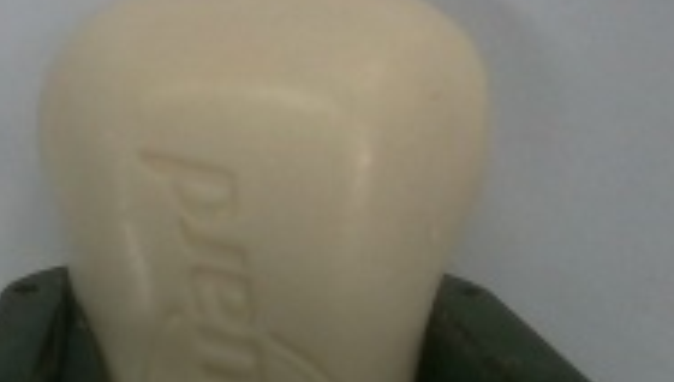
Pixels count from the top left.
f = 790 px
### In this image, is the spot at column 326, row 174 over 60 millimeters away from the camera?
Yep

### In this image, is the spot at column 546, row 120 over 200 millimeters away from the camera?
Nope

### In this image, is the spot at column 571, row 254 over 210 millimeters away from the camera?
Nope

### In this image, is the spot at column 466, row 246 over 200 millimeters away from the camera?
Nope

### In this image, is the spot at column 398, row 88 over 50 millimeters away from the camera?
Yep

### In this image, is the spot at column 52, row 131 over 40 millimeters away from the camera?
Yep

